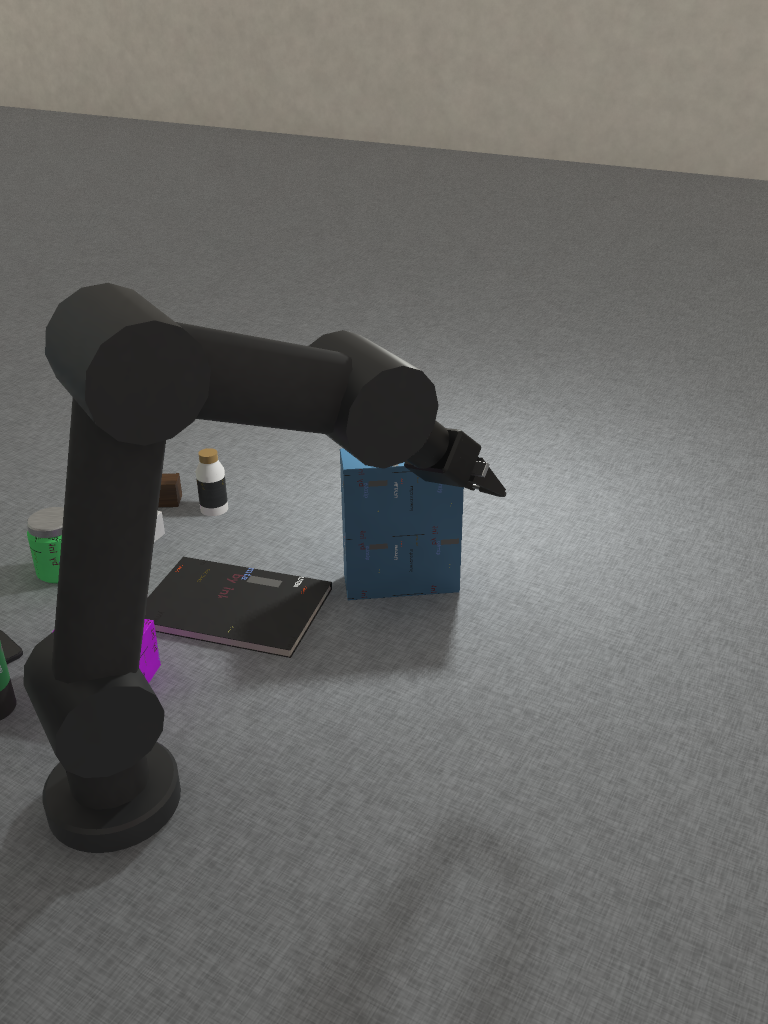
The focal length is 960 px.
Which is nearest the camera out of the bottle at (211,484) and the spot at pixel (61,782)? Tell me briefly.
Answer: Going with the spot at pixel (61,782).
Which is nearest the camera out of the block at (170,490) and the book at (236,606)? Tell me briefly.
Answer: Going with the book.
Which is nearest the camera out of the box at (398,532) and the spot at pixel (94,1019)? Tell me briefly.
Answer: Going with the spot at pixel (94,1019).
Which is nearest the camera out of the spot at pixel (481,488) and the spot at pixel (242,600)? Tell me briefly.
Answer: Going with the spot at pixel (481,488).
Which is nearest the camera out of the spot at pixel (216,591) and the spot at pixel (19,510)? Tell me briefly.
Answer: Going with the spot at pixel (216,591).
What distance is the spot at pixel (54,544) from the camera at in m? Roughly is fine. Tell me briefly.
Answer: It's about 1.4 m away.
